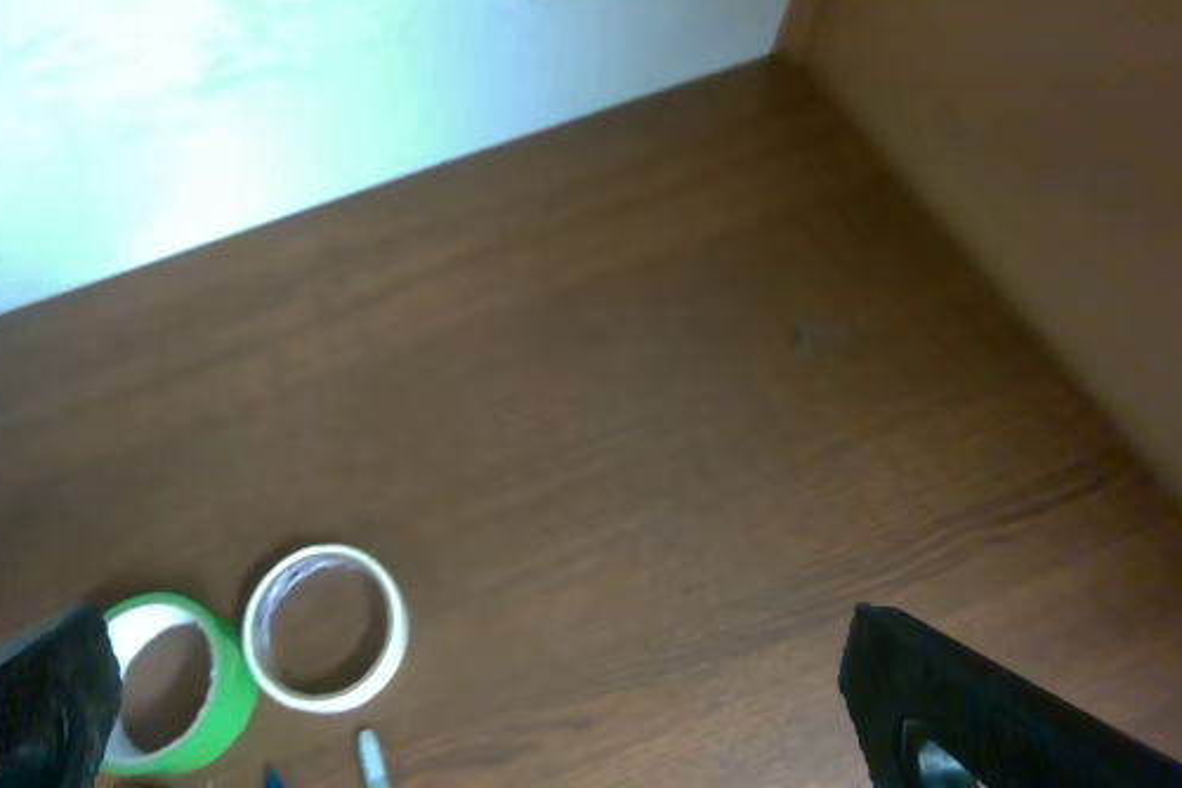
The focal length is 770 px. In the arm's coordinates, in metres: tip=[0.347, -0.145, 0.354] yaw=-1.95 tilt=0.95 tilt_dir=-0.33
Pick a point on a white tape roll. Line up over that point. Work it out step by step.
White tape roll: at (329, 555)
Going straight down, the gripper lands at: (528, 759)
Error right in the picture ≈ -0.117 m
Error up in the picture ≈ 0.106 m
Picture right, in the arm's axes = (cos(yaw), sin(yaw)) = (cos(-1.95), sin(-1.95)) = (-0.370, -0.929)
Picture up, in the arm's axes = (-sin(yaw), cos(yaw)) = (0.929, -0.370)
Move = error right · picture right + error up · picture up = -0.117 · (-0.370, -0.929) + 0.106 · (0.929, -0.370) = (0.142, 0.069) m
Goal = tip + move = (0.347, -0.145) + (0.142, 0.069) = (0.489, -0.076) m
Distance to move = √(0.142² + 0.069²) = 0.158 m
Lined up to begin with (within 0.02 m)? 0.158 ≥ 0.02, so no
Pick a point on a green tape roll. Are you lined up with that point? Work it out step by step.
Green tape roll: at (154, 612)
Going straight down, the gripper lands at: (528, 759)
Error right in the picture ≈ -0.207 m
Error up in the picture ≈ 0.069 m
Picture right, in the arm's axes = (cos(yaw), sin(yaw)) = (cos(-1.95), sin(-1.95)) = (-0.370, -0.929)
Picture up, in the arm's axes = (-sin(yaw), cos(yaw)) = (0.929, -0.370)
Move = error right · picture right + error up · picture up = -0.207 · (-0.370, -0.929) + 0.069 · (0.929, -0.370) = (0.141, 0.167) m
Goal = tip + move = (0.347, -0.145) + (0.141, 0.167) = (0.488, 0.022) m
Distance to move = √(0.141² + 0.167²) = 0.219 m
Lined up (within 0.02 m)? 0.219 ≥ 0.02, so no
